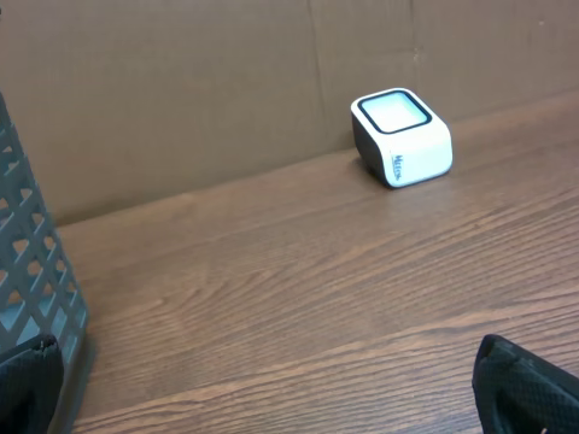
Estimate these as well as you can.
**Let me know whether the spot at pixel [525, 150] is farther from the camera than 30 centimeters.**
Yes

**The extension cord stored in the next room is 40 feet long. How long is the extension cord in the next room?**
40 feet.

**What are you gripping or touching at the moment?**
Nothing that I can see.

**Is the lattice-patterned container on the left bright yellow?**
No, it's grey.

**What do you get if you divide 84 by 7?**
Dividing 84 by 7 gives 12.

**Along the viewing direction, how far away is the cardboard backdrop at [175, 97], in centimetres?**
56.7 centimeters

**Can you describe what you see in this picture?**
A small white and black block-shaped device with a pale screen-like top sits on a wood-grain surface in front of a brown cardboard-like backdrop, with part of a grey lattice container on the left and dark gripper tips at the lower edges.

